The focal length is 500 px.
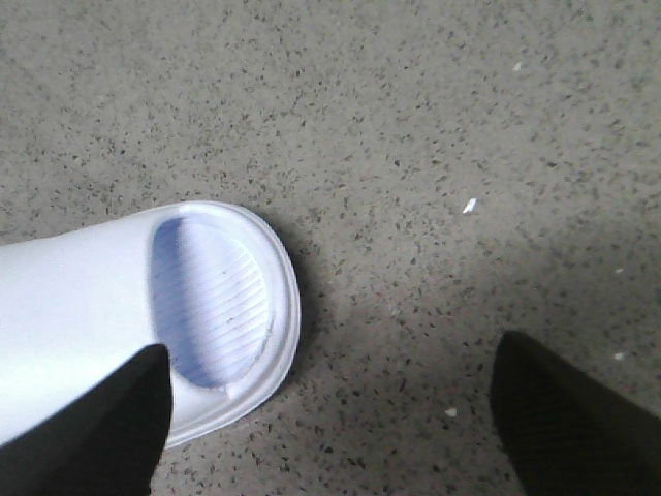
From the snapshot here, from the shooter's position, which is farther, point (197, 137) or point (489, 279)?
point (197, 137)

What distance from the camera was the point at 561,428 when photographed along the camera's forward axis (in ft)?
0.29

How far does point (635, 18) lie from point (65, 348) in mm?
259

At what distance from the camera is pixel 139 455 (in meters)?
0.10

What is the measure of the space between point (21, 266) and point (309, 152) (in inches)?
4.98

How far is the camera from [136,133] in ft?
0.91

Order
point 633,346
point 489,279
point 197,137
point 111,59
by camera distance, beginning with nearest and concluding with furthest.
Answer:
point 633,346
point 489,279
point 197,137
point 111,59

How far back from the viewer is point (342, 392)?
7.48 inches

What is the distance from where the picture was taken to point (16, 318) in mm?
179

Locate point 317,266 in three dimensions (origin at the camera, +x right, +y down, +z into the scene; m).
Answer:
(-0.007, 0.012, 0.214)

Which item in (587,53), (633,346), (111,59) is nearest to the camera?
(633,346)

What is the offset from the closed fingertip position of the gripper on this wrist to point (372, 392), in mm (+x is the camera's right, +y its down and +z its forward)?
(13, 25, 69)

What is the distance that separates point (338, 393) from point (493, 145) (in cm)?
11.9

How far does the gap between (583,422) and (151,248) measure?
6.29 inches

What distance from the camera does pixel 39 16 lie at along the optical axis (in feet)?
1.15

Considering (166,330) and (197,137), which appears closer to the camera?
(166,330)

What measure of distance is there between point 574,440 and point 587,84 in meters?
0.17

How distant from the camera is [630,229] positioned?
0.18m

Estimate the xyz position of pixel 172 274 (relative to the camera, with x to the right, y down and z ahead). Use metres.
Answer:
(-0.064, 0.015, 0.200)

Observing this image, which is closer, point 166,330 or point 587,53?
point 166,330

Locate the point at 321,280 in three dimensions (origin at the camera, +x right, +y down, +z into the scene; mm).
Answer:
(-5, 18, 210)

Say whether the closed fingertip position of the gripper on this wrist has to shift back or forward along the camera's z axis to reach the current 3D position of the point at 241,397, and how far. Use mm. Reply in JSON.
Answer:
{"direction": "forward", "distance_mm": 61}

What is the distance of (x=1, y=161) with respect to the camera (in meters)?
0.30

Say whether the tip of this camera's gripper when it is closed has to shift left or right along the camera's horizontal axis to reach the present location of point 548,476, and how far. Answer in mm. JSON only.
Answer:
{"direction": "right", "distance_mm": 39}

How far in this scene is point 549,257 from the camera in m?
0.19

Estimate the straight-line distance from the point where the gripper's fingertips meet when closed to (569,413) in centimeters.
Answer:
5.0

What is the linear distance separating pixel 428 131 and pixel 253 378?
0.418 feet
